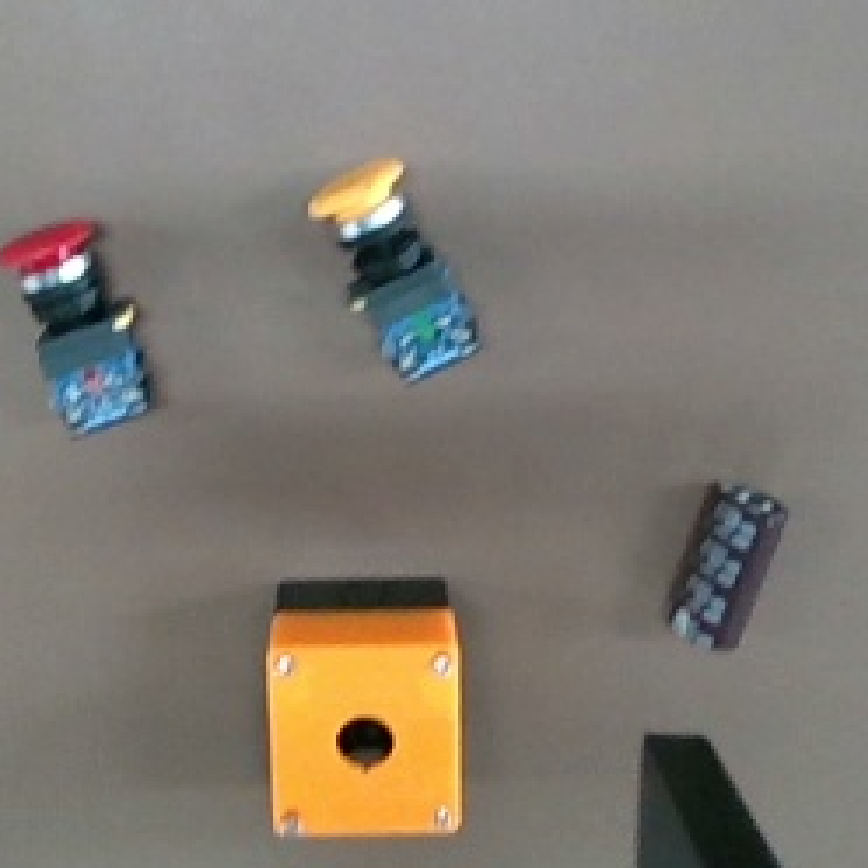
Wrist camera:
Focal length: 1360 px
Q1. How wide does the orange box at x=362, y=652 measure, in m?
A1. 0.072 m

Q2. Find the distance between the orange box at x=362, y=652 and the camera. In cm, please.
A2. 50.4 cm

